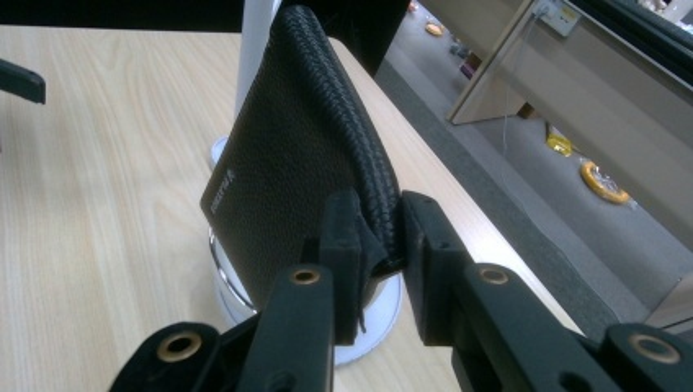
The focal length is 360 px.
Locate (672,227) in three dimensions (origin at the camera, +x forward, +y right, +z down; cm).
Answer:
(111.1, 103.3, 9.6)

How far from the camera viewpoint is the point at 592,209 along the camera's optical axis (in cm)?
170.9

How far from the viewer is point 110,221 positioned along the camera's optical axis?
0.29m

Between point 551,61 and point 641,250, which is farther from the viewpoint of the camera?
point 641,250

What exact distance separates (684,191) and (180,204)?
1395 mm

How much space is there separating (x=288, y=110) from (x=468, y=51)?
8.102 ft

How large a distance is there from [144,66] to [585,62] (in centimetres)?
138.7

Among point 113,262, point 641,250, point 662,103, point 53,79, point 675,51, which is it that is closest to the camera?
point 113,262

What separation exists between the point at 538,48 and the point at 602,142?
433 millimetres

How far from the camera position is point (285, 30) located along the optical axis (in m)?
0.15

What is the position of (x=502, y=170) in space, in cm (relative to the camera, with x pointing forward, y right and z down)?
(167.0, 74.3, -12.7)

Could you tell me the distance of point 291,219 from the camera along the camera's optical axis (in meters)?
0.15

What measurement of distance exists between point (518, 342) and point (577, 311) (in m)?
1.53

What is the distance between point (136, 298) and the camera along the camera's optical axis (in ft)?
0.86

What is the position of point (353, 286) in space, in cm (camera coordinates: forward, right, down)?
(7.7, 0.2, 1.9)

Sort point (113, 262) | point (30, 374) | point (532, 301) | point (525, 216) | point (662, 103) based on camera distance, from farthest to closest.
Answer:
1. point (525, 216)
2. point (662, 103)
3. point (113, 262)
4. point (30, 374)
5. point (532, 301)

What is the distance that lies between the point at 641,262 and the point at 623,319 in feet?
1.35

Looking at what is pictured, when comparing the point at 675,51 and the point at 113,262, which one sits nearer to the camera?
the point at 113,262

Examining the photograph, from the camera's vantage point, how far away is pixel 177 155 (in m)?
0.35

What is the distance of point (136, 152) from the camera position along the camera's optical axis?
34.0 centimetres

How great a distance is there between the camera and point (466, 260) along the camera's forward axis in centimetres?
7.7

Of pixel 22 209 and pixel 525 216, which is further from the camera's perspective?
pixel 525 216

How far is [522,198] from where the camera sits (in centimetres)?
158.8
